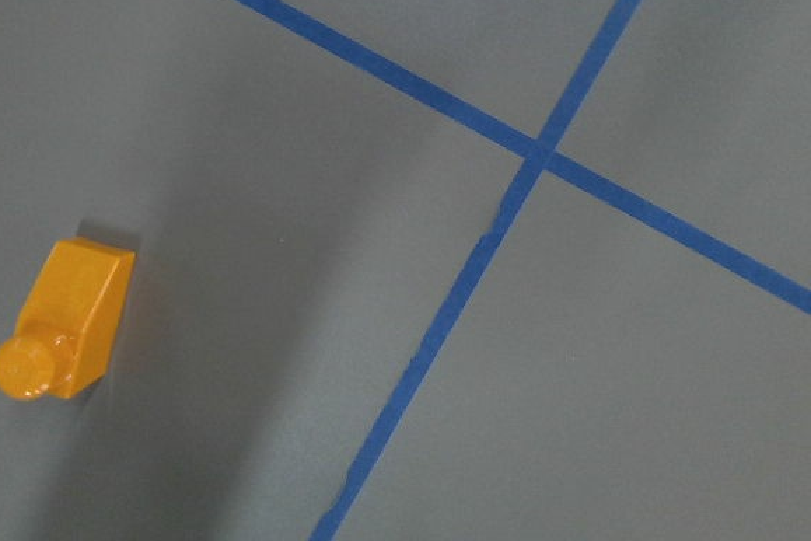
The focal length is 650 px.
<question>Looking at this picture, how long is the orange sloped block near column 62, row 323 (millimeters)? Digits only.</question>
<answer>74</answer>
<question>Please work out how wide the orange sloped block near column 62, row 323 is. Measure in millimeters. Digits only.</question>
<answer>46</answer>
